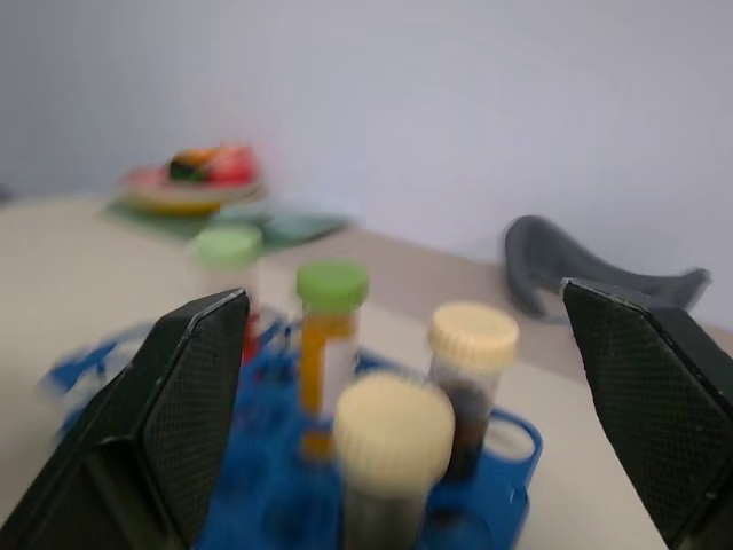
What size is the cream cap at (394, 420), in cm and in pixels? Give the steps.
Actual size ≈ 3.2 cm
Edges: (384, 496), (401, 377)
Apparent size = sqrt((401 - 384)^2 + (496 - 377)^2) = 120 px
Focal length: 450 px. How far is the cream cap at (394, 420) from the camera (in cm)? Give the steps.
Distance = focal length * actual size / apparent size = 450 * 3.2 / 120 = 12.0 cm
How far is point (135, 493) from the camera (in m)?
0.06
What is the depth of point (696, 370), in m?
0.06
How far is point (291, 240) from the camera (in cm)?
60.0
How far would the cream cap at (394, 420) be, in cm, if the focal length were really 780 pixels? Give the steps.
Distance = focal length * actual size / apparent size = 780 * 3.2 / 120 = 20.8 cm
